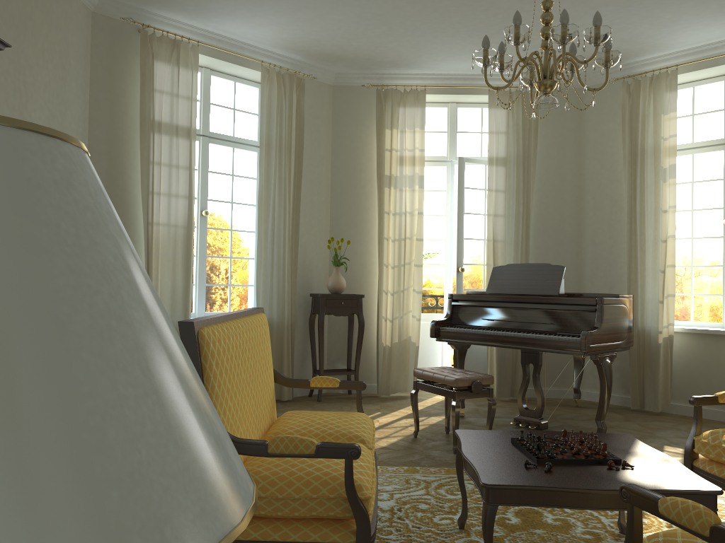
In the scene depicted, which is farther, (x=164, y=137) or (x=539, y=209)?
(x=539, y=209)

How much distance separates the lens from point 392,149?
6.96 m

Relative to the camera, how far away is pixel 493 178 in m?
6.91

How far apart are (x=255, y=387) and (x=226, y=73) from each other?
4.70 metres

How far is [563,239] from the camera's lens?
7.05 metres

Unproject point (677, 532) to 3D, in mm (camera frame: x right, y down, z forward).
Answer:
(851, 705, 1697)

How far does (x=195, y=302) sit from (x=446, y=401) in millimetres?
2717

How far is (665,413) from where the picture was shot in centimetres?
626

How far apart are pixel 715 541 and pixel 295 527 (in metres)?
1.25

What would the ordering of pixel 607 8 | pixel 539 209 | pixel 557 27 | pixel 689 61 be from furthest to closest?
pixel 539 209, pixel 689 61, pixel 607 8, pixel 557 27

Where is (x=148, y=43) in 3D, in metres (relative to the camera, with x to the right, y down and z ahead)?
(-1.86, -1.98, 5.44)

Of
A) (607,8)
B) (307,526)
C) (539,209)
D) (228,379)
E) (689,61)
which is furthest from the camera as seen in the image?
(539,209)

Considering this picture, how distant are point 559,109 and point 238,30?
3617 mm

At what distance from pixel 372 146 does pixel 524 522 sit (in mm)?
4787

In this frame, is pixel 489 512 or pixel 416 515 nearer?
pixel 489 512

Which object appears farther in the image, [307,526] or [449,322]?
[449,322]

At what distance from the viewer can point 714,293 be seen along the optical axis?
6.31 meters

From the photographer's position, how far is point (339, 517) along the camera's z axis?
2.10m

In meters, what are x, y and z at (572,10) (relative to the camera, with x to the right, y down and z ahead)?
(1.79, -2.23, 5.35)

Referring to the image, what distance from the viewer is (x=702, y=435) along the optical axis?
300 cm

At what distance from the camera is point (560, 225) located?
705 centimetres

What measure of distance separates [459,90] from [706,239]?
3.05m

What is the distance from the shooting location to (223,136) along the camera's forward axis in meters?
6.52
